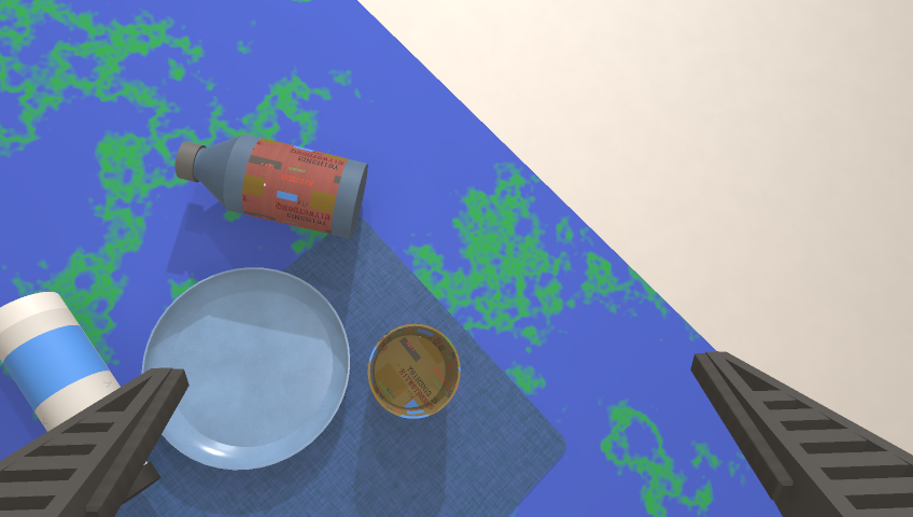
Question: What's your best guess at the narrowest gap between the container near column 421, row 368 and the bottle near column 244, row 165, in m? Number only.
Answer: 0.083

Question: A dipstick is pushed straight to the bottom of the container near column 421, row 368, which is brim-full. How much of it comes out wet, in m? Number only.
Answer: 0.044

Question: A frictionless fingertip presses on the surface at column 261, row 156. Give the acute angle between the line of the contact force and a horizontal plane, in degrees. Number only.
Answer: 77

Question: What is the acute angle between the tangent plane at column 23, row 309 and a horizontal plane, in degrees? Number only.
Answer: 24

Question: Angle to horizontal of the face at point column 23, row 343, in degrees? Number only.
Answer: 0

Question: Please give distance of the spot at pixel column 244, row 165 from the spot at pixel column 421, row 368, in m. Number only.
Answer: 0.212

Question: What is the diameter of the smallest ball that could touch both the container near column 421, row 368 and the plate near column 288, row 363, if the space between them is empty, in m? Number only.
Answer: 0.016

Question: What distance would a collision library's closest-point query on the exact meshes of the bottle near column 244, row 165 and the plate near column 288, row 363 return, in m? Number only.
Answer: 0.038

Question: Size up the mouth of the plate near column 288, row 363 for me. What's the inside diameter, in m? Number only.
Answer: 0.150

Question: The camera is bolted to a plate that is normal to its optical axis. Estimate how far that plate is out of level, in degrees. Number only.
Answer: 15

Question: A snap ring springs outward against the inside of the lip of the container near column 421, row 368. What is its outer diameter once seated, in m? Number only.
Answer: 0.066

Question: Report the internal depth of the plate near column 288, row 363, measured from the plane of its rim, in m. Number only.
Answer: 0.016

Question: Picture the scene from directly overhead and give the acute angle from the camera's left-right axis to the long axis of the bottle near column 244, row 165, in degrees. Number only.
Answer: 11

